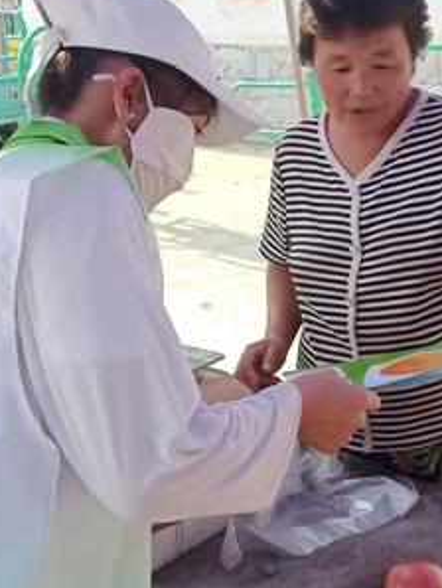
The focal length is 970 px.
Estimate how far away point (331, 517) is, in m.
1.673
